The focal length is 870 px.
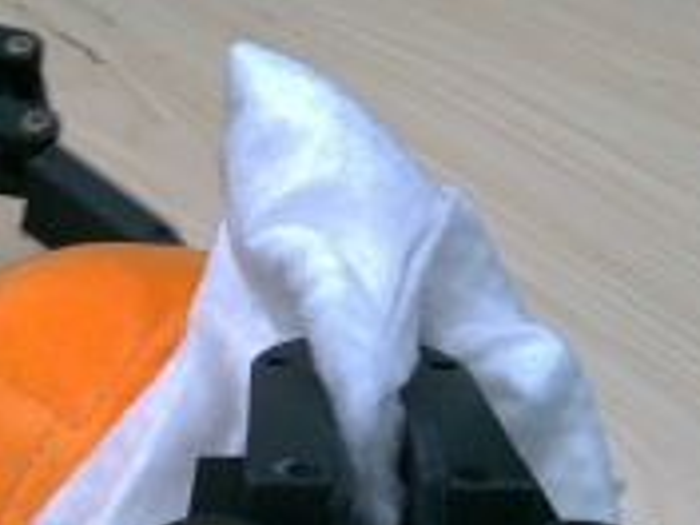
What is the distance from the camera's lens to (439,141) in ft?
1.160

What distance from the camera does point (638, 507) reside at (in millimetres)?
231

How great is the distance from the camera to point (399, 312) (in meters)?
0.100

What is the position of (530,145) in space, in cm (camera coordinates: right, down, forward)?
(6.9, -4.5, 35.0)

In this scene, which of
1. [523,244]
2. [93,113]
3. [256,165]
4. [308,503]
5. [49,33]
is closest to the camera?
[308,503]

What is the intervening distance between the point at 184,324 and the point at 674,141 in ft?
0.903

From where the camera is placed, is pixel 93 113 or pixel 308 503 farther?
pixel 93 113

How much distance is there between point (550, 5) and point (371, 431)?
0.378 meters

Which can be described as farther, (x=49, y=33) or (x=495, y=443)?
(x=49, y=33)

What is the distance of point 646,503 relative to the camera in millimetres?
232

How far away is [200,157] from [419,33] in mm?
128

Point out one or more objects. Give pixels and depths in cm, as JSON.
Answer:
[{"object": "wipe", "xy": [379, 304], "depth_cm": 10.0}]

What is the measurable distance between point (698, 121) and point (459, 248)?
26.9cm

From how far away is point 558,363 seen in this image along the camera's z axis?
0.112 metres

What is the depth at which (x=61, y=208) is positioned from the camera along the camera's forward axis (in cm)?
17.3

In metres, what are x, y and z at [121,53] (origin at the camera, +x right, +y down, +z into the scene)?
(-0.110, -0.099, 0.414)

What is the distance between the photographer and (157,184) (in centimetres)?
33.9

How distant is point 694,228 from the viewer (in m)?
0.311
